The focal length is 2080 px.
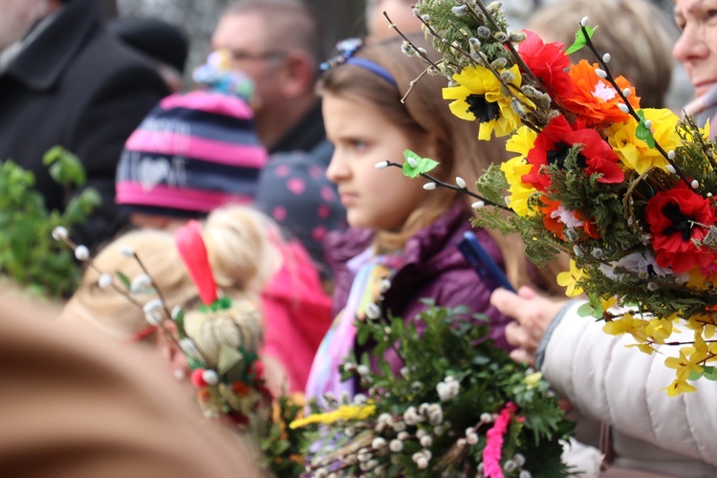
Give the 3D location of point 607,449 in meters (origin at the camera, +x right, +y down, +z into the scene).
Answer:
(0.47, 0.40, 3.92)

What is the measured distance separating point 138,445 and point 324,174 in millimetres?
6883

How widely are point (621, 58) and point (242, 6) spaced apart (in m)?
5.12

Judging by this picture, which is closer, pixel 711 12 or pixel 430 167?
pixel 430 167

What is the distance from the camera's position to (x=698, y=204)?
259 centimetres

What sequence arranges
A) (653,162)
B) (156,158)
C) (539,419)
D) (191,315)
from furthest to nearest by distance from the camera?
(156,158), (191,315), (539,419), (653,162)

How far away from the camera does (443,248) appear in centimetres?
500

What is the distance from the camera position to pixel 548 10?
237 inches

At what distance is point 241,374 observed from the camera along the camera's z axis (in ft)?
15.3

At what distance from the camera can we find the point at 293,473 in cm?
449

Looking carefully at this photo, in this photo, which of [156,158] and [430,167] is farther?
[156,158]

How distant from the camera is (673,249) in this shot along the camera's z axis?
102 inches

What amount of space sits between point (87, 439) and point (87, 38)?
7658 mm

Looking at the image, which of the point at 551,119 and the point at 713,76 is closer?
the point at 551,119

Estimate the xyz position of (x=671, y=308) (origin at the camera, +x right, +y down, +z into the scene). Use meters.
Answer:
(0.41, 0.09, 2.70)

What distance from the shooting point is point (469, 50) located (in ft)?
8.56

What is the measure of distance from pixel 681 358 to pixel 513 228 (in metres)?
0.32

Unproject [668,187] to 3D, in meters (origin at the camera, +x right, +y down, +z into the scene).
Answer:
(0.40, -0.07, 2.68)

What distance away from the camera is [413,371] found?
3.91 metres

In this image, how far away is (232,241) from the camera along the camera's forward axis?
6.06m

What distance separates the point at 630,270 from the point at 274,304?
3902mm

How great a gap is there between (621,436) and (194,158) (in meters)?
4.10

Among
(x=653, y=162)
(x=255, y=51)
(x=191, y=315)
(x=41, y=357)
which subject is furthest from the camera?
(x=255, y=51)
